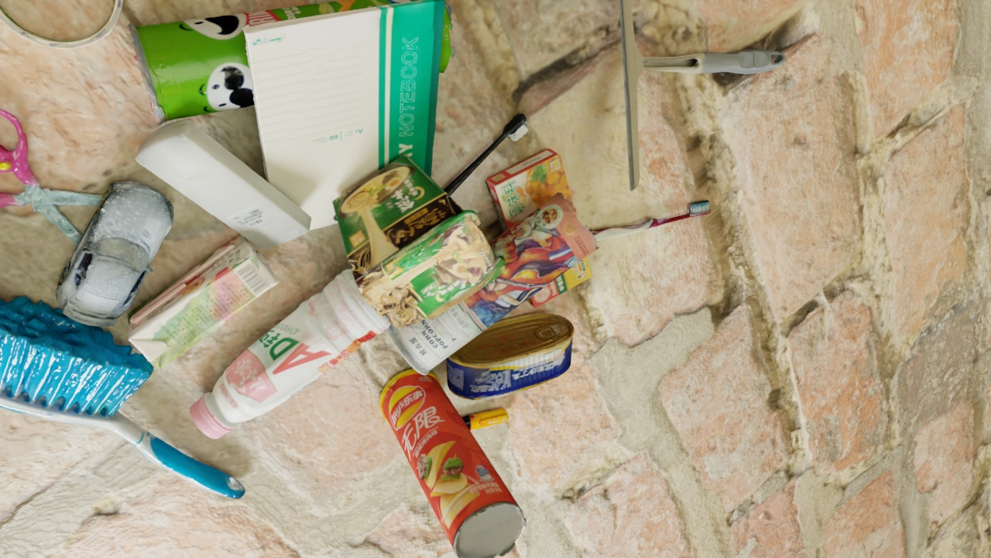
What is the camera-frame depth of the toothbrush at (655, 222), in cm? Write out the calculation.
Edge pixels: (592, 235), (710, 206)
Real size across the line of sight ≈ 14.0 cm
Apparent size = sqrt((710 - 592)^2 + (235 - 206)^2) = 122 px
Focal length ≈ 710 px
Depth = focal length * real size / apparent size = 710 * 14.0 / 122 = 81.5 cm
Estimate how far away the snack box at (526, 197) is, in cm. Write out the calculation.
Edge pixels: (521, 160), (565, 291)
Real size across the line of sight ≈ 14.6 cm
Apparent size = sqrt((565 - 521)^2 + (291 - 160)^2) = 138 px
Depth = focal length * real size / apparent size = 710 * 14.6 / 138 = 75.1 cm
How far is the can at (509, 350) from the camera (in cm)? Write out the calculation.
Edge pixels: (446, 373), (572, 337)
Real size across the line of sight ≈ 14.2 cm
Apparent size = sqrt((572 - 446)^2 + (373 - 337)^2) = 131 px
Depth = focal length * real size / apparent size = 710 * 14.2 / 131 = 77.0 cm
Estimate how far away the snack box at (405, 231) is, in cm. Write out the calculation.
Edge pixels: (370, 175), (453, 305)
Real size across the line of sight ≈ 13.6 cm
Apparent size = sqrt((453 - 370)^2 + (305 - 175)^2) = 154 px
Depth = focal length * real size / apparent size = 710 * 13.6 / 154 = 62.7 cm
